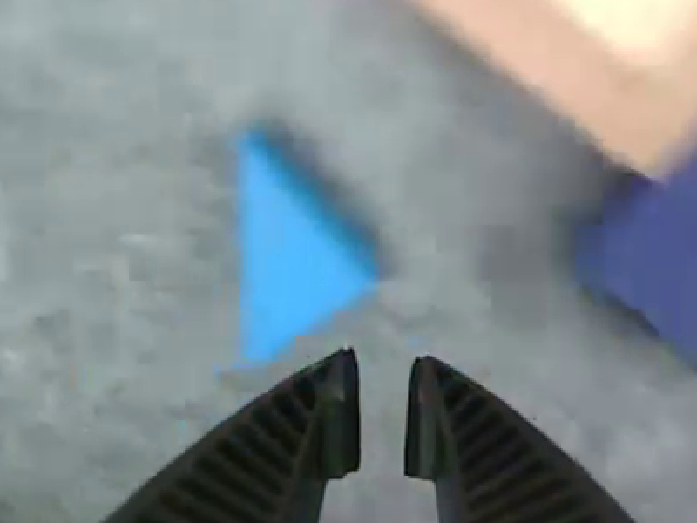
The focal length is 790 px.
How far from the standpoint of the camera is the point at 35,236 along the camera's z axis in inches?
6.09

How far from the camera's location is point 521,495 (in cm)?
9.5

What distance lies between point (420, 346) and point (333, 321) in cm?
1.8

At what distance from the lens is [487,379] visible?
0.528 ft

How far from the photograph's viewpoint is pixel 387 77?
0.436 feet

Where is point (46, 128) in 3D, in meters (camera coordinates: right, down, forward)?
(-0.053, -0.024, 0.143)

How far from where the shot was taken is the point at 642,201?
134 millimetres

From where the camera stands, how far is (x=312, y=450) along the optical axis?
0.11 m

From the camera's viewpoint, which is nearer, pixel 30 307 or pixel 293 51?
pixel 293 51

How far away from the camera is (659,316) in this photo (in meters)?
0.15

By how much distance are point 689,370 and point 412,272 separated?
6.0cm

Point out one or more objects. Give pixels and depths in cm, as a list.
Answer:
- wooden tray (548, 44): 12.1 cm
- light blue triangle (290, 255): 14.0 cm
- carpet (27, 149): 14.6 cm

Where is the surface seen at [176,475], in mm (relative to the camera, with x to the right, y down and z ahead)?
(-21, 26, 99)

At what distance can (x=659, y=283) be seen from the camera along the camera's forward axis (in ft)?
0.47

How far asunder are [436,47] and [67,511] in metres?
0.14

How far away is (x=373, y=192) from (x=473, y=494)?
6.4 cm

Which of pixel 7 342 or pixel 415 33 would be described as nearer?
pixel 415 33
